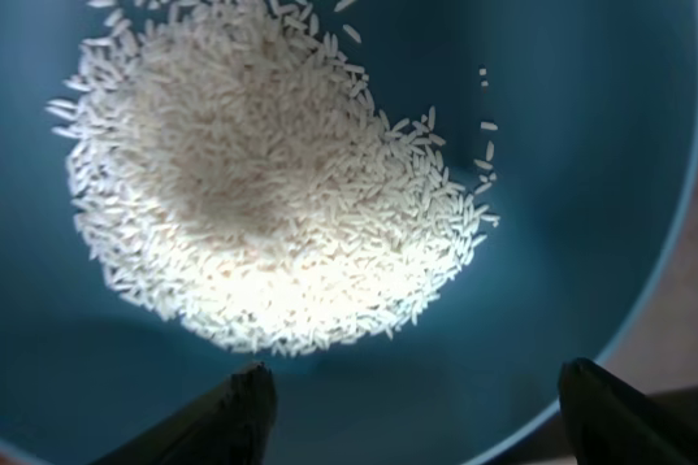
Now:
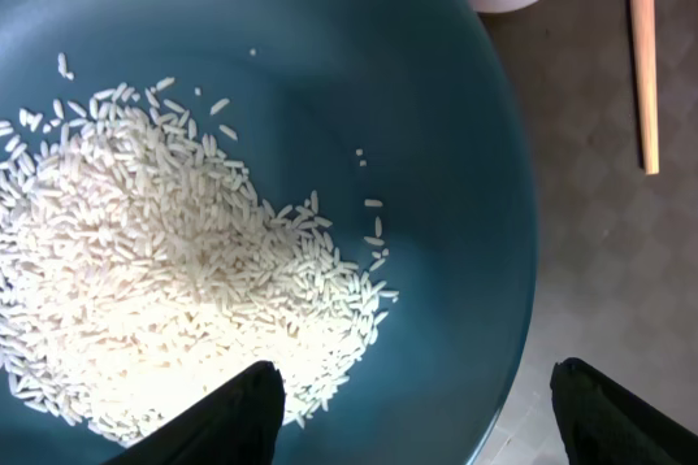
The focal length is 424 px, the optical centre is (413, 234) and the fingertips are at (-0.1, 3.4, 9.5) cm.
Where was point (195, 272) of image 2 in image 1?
[309, 177]
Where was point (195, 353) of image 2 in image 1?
[300, 259]
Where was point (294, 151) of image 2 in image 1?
[421, 62]
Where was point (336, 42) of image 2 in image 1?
out of view
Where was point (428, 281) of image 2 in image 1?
[532, 211]
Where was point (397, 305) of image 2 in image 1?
[496, 230]
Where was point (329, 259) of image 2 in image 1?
[438, 178]
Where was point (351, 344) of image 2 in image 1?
[446, 264]
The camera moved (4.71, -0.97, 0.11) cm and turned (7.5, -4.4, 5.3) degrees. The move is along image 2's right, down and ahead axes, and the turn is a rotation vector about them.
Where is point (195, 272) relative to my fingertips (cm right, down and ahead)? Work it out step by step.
Same point in image 1: (309, 177)
Lens distortion: small
With the camera's turn undone = (309, 177) rotated by (-7.5, 4.4, -5.3) degrees = (341, 241)
Disparity in x = 341 - 195 = 146 px
Pixels from centre = 341 - 413 = -72 px
Depth = (focal length * move right - pixels from centre * move ahead) / disparity = (424 * 4.71 - (-72) * 0.11) / 146 = (1997.04 - (-7.92)) / 146 = 2004.96 / 146 = 13.7 cm
Right of the camera = (x - centre x) * depth / focal length = (195 - 413) * 13.7 / 424 = -7.0 cm
Down from the camera = (y - centre y) * depth / focal length = (272 - 234) * 13.7 / 424 = 1.2 cm
Offset = (right, down, depth) - fingertips = (-7.0, 1.2, 13.7) - (-0.1, 3.4, 9.5) = (-6.9, -2.2, 4.2) cm
Between the fingers? no
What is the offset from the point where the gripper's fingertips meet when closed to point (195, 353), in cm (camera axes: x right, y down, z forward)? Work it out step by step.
Same point in image 1: (300, 259)
Lens distortion: small
With the camera's turn undone = (300, 259) rotated by (-7.5, 4.4, -5.3) degrees = (338, 323)
Disparity in x = 338 - 195 = 143 px
Pixels from centre = 338 - 413 = -75 px
Depth = (focal length * move right - pixels from centre * move ahead) / disparity = (424 * 4.71 - (-75) * 0.11) / 143 = (1997.04 - (-8.25)) / 143 = 2005.29 / 143 = 14.0 cm
Right of the camera = (x - centre x) * depth / focal length = (195 - 413) * 14.0 / 424 = -7.2 cm
Down from the camera = (y - centre y) * depth / focal length = (353 - 234) * 14.0 / 424 = 3.9 cm
Offset = (right, down, depth) - fingertips = (-7.2, 3.9, 14.0) - (-0.1, 3.4, 9.5) = (-7.1, 0.5, 4.5) cm
Between the fingers? no
